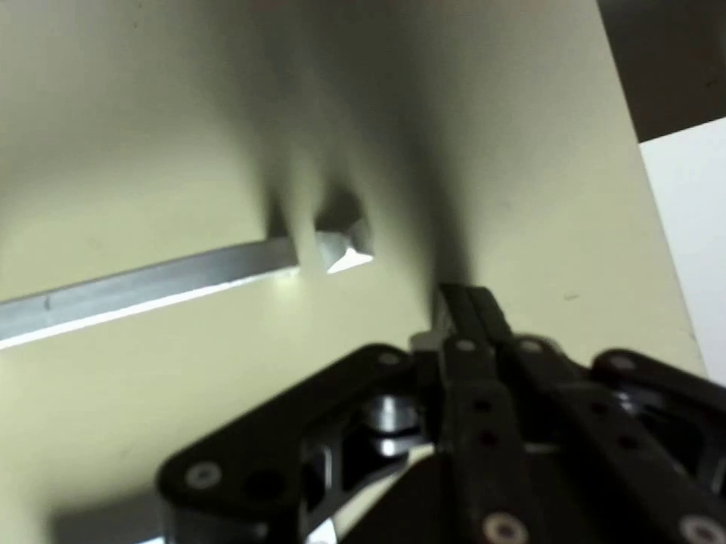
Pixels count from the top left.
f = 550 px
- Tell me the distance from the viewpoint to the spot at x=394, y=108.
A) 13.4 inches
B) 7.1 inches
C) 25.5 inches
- B) 7.1 inches
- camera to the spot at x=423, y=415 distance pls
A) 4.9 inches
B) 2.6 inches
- A) 4.9 inches
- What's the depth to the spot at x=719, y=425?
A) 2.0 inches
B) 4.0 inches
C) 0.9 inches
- B) 4.0 inches
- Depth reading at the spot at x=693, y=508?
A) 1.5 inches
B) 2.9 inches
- B) 2.9 inches
